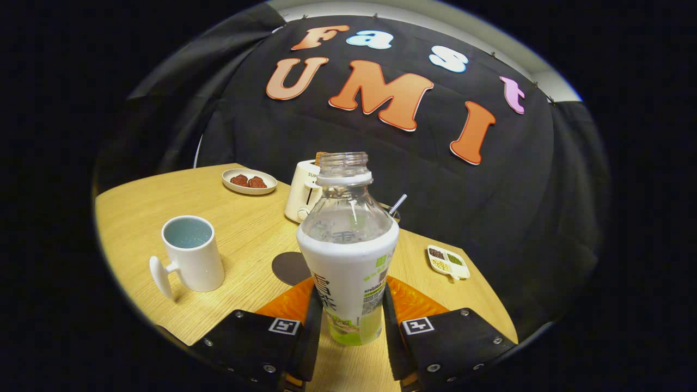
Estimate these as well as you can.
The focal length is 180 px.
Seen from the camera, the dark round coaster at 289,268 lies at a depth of 26.0 cm.
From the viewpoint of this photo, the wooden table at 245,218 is 35.0 cm away.
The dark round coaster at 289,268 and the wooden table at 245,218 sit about 18.6 cm from each other.
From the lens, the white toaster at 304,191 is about 37.4 cm away.
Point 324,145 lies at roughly 60.9 cm from the camera.
